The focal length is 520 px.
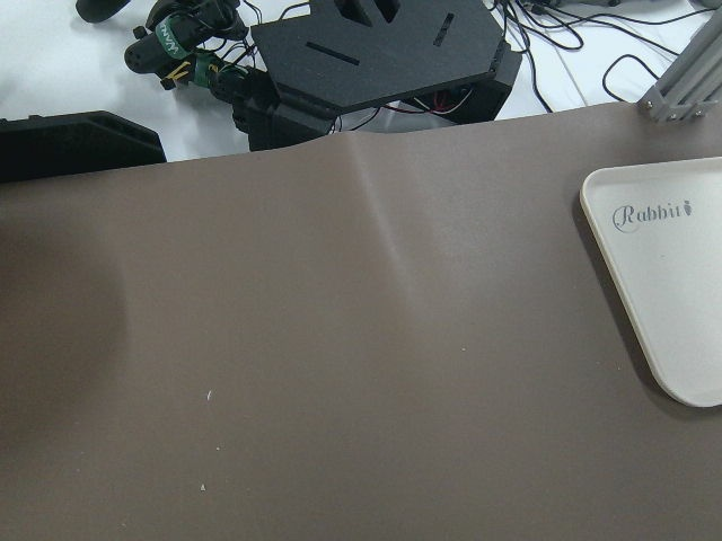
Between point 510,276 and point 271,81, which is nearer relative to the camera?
point 510,276

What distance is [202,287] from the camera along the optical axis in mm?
400

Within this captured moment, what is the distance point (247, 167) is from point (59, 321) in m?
0.189

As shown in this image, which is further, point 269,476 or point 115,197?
point 115,197

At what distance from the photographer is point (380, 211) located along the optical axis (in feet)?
1.473

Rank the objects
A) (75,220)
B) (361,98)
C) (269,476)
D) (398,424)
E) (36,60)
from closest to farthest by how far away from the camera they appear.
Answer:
(269,476) → (398,424) → (75,220) → (361,98) → (36,60)

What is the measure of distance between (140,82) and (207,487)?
0.473 m

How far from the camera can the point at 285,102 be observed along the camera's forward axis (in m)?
0.472

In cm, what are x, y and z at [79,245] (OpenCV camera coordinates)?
(-21.6, -2.2, 40.2)

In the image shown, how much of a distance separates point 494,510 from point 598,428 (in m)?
0.103

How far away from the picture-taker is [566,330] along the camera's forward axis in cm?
42.4

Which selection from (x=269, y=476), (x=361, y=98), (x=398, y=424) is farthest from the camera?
(x=361, y=98)

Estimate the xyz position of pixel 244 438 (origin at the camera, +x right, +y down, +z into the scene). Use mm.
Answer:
(-80, 113, 358)

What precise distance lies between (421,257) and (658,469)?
0.237 m

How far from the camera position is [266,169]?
45.2 centimetres

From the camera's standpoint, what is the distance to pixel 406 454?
367 millimetres

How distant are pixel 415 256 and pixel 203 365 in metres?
0.187

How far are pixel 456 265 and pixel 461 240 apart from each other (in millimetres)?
25

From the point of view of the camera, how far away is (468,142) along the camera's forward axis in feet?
1.617

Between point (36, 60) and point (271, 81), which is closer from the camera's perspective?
point (271, 81)

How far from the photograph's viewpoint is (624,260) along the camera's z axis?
1.503ft

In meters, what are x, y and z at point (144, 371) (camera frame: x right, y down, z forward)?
(-0.152, 0.069, 0.369)

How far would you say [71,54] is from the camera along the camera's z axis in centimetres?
61.1
